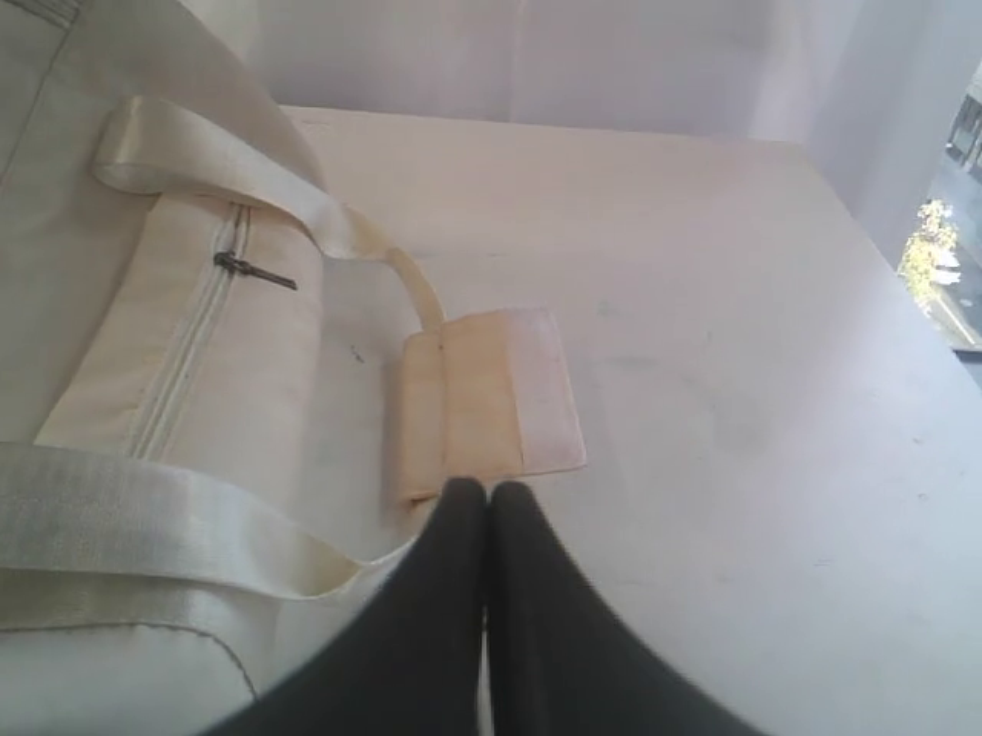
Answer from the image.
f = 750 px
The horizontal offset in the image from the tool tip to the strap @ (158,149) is 5.9 inches to the left.
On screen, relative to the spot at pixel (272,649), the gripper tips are higher.
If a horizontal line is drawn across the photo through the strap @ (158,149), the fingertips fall below it.
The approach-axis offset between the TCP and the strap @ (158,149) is 10.2 inches.
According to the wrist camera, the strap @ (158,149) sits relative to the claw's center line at 1.2 inches up.
